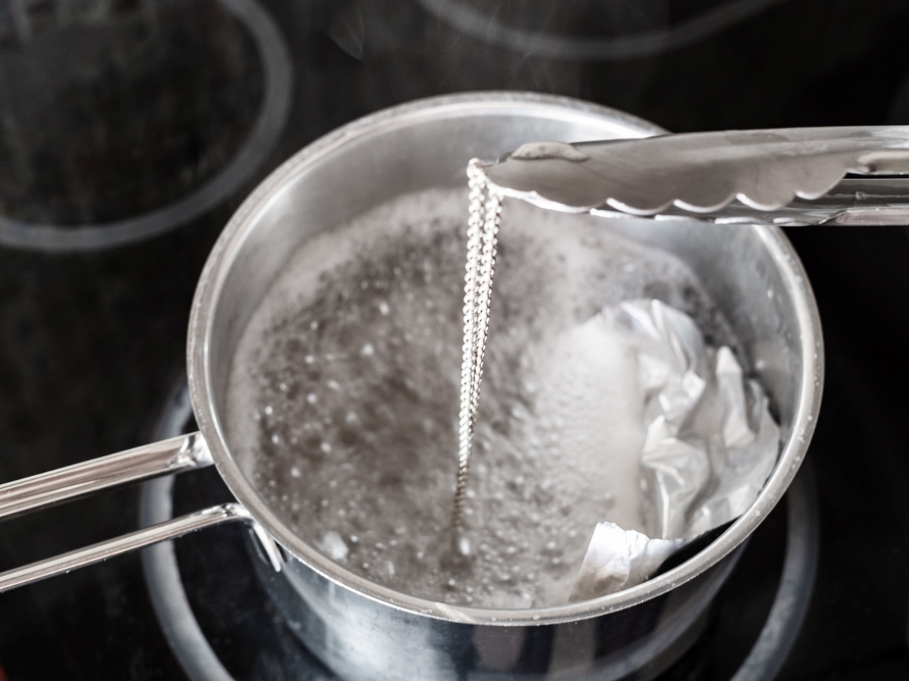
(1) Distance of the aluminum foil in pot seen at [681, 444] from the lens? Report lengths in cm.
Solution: roughly 38.4 centimeters
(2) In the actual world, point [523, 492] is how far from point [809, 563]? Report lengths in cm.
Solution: roughly 8.1 centimeters
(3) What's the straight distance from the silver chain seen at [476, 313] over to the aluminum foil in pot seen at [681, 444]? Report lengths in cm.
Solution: roughly 7.5 centimeters
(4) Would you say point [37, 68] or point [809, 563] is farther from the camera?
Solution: point [37, 68]
